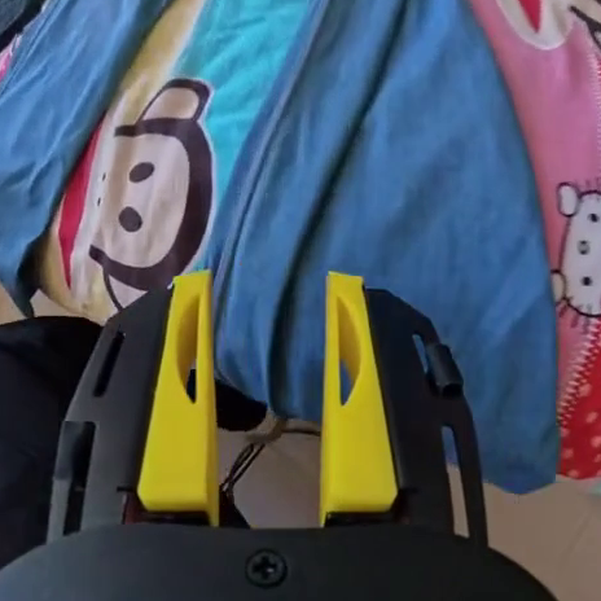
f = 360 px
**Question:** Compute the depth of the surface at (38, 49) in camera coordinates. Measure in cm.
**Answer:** Its depth is about 29.1 centimeters.

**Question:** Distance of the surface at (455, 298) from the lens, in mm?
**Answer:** Close to 191 millimeters.

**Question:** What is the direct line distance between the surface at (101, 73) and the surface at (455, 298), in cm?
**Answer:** Approximately 33.3 centimeters.

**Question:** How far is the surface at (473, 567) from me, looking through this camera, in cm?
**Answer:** Estimated at 4.6 centimeters.

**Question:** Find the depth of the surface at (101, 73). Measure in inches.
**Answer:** I'd estimate 9.9 inches.

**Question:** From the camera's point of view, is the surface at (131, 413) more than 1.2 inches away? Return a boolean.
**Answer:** True

